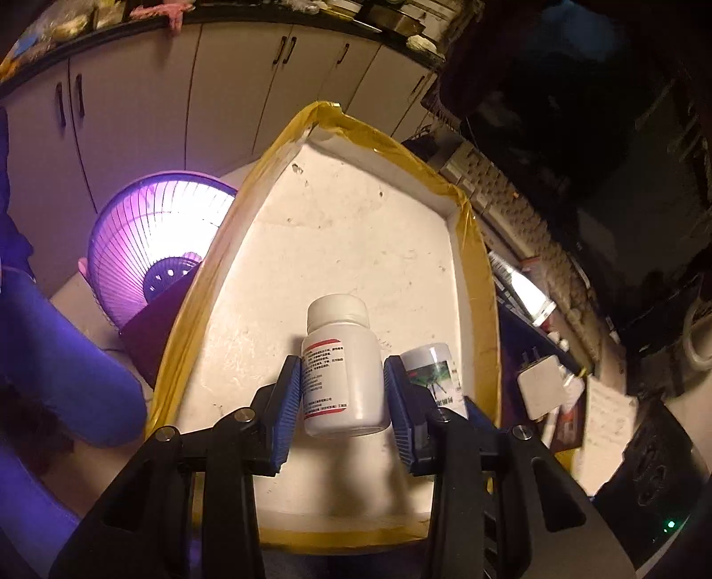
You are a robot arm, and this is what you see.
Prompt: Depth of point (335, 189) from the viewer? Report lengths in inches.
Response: about 8.6 inches

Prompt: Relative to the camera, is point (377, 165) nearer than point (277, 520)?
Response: no

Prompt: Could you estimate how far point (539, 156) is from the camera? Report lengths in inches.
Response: about 11.5 inches

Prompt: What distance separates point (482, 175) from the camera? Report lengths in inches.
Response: about 12.6 inches

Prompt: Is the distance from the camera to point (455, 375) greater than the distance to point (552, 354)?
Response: no

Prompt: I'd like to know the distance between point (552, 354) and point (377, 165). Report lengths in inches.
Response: about 9.9 inches

